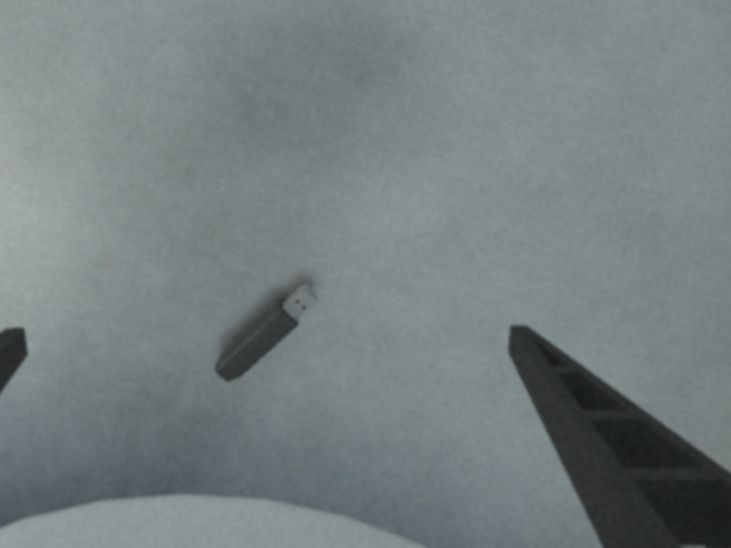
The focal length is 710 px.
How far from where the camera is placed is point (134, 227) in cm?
27.3

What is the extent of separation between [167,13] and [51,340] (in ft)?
0.464

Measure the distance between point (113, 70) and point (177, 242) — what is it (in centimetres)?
6.9

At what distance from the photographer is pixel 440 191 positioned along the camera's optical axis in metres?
0.277

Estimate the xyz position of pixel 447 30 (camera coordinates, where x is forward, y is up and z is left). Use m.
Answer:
(0.253, 0.088, -0.029)

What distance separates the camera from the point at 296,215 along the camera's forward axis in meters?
0.276

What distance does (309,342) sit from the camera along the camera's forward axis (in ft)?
0.976

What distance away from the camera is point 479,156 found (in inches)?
10.72

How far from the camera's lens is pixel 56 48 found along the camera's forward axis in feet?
0.803

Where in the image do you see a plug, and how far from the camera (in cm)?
[264,334], 28.1 cm

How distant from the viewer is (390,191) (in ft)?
0.902

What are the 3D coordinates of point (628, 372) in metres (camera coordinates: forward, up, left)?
(0.314, -0.041, -0.112)

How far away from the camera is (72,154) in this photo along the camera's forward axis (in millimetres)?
260
